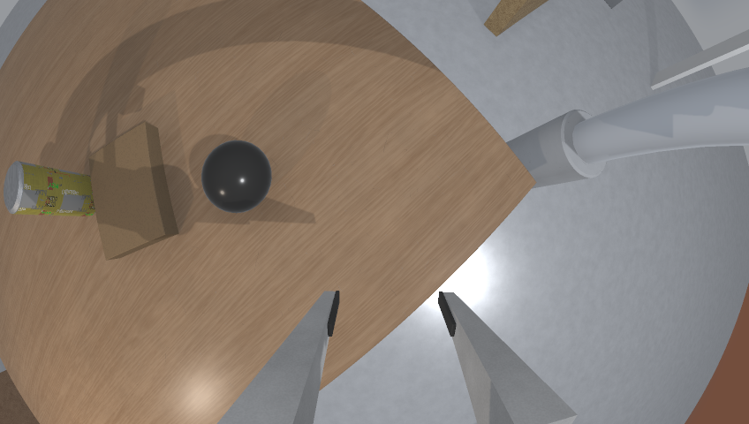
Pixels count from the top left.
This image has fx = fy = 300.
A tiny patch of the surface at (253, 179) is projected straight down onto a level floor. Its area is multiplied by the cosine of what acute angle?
51 degrees
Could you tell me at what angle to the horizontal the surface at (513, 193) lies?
0 degrees
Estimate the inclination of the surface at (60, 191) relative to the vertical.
0 degrees
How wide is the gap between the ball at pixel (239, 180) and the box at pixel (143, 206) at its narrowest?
63 mm
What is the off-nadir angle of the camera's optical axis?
5 degrees
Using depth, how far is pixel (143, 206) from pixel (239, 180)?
134 mm
